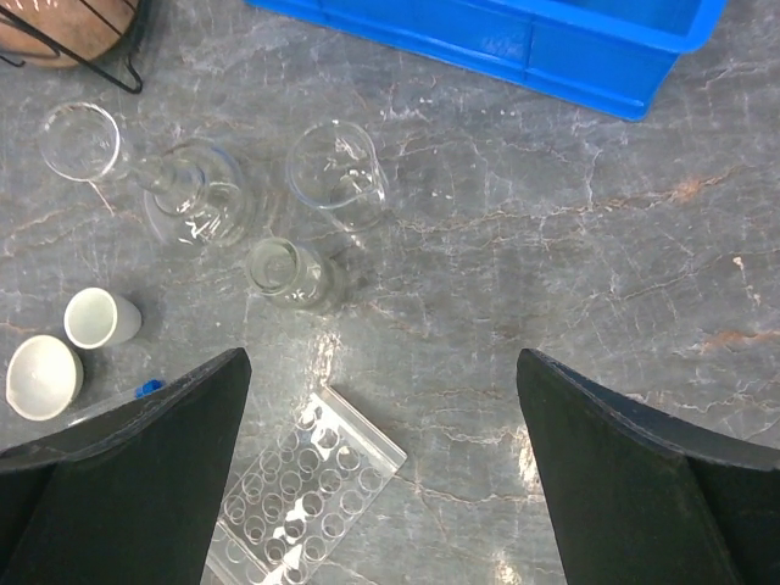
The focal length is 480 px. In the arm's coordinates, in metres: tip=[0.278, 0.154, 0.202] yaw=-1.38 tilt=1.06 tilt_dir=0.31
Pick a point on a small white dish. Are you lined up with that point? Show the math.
Small white dish: pixel (44, 377)
Spot straight below the gripper: (440, 370)
Gap right in the image: about -0.312 m
Gap up in the image: about -0.004 m
Image right, in the arm's axes = (cos(yaw), sin(yaw)) = (cos(-1.38), sin(-1.38)) = (0.190, -0.982)
Image up, in the arm's axes = (-sin(yaw), cos(yaw)) = (0.982, 0.190)
Move = gap right * image right + gap up * image up = -0.312 * (0.190, -0.982) + (-0.004) * (0.982, 0.190) = (-0.063, 0.306) m
New position = tip + move = (0.278, 0.154) + (-0.063, 0.306) = (0.215, 0.460) m
Distance to move = sqrt((-0.063)^2 + 0.306^2) = 0.312 m
Lined up (within 0.02 m)? 0.312 >= 0.02, so no
